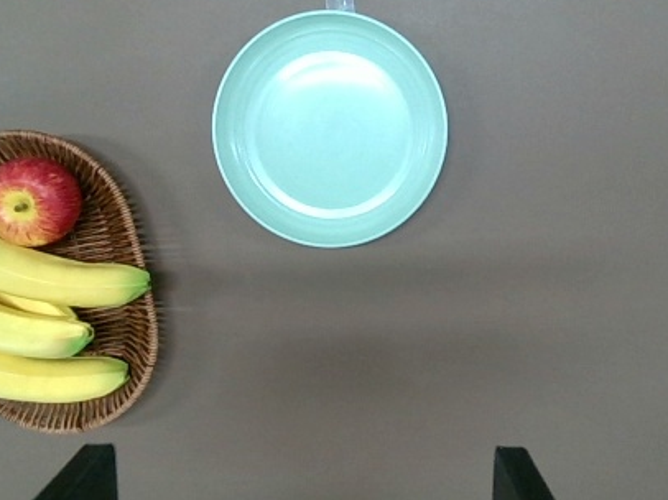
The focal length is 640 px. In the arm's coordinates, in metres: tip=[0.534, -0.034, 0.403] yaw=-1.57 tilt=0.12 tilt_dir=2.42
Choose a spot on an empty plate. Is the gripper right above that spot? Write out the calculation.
Empty plate: pixel (328, 129)
Going straight down, the gripper lands at: (372, 209)
Offset right in the image ≈ -0.037 m
Offset up in the image ≈ 0.070 m
Image right, in the arm's axes = (cos(yaw), sin(yaw)) = (cos(-1.57), sin(-1.57)) = (0.001, -1.000)
Image up, in the arm's axes = (-sin(yaw), cos(yaw)) = (1.000, 0.001)
Move = offset right · image right + offset up · image up = -0.037 · (0.001, -1.000) + 0.070 · (1.000, 0.001) = (0.070, 0.037) m
New position = tip + move = (0.534, -0.034) + (0.070, 0.037) = (0.604, 0.003) m
Length of the move = √(0.070² + 0.037²) = 0.079 m
Lined up (within 0.02 m)? 0.079 ≥ 0.02, so no
